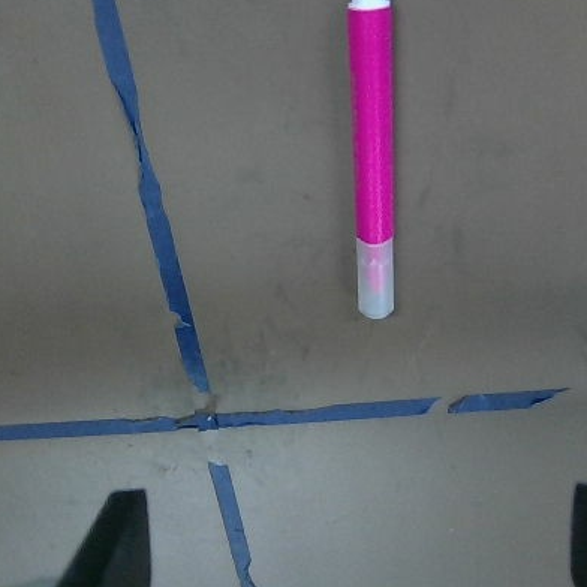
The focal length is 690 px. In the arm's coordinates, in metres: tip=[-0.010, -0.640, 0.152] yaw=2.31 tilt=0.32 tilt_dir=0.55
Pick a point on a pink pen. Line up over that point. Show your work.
Pink pen: at (370, 12)
Where the gripper would land: (355, 257)
Gap right in the image: about 0.003 m
Gap up in the image: about 0.099 m
Image right, in the arm's axes = (cos(yaw), sin(yaw)) = (cos(2.31), sin(2.31)) = (-0.674, 0.739)
Image up, in the arm's axes = (-sin(yaw), cos(yaw)) = (-0.739, -0.674)
Move = gap right * image right + gap up * image up = 0.003 * (-0.674, 0.739) + 0.099 * (-0.739, -0.674) = (-0.075, -0.065) m
Target = tip + move = (-0.010, -0.640) + (-0.075, -0.065) = (-0.085, -0.705) m
Length of the move = sqrt((-0.075)^2 + (-0.065)^2) = 0.099 m
Lined up already (within 0.02 m)? 0.099 >= 0.02, so no
